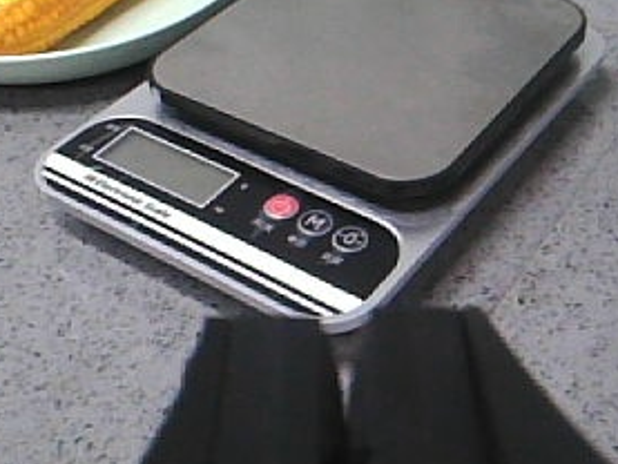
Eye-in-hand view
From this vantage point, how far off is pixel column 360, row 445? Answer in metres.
I'd say 0.091 metres.
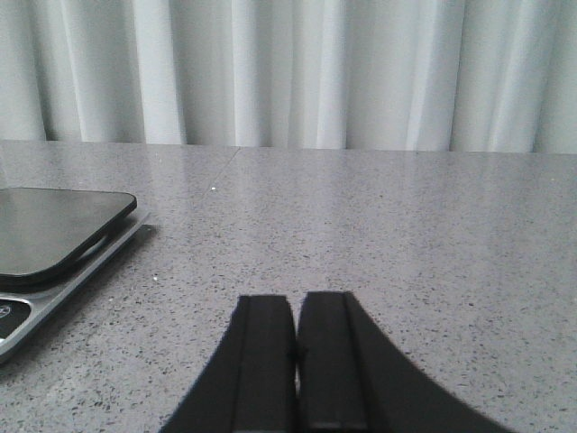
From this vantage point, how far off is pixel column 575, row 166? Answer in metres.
I'd say 0.627 metres.
